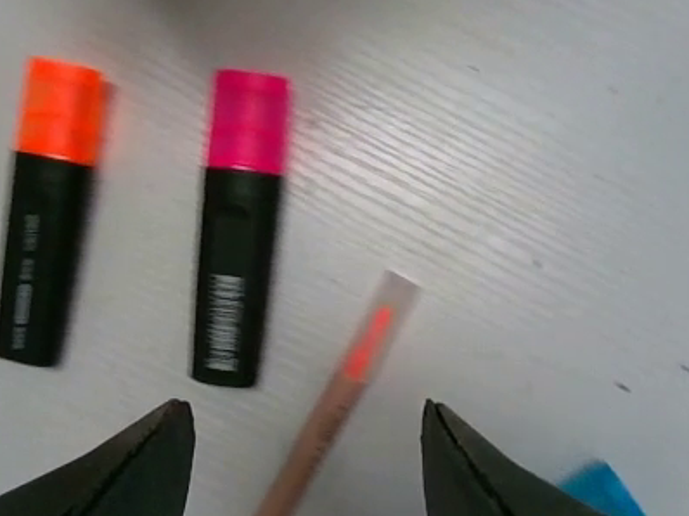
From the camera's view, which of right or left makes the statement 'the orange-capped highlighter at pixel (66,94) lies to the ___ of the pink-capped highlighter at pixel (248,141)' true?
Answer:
left
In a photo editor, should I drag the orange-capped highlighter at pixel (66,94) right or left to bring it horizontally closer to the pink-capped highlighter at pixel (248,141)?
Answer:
right
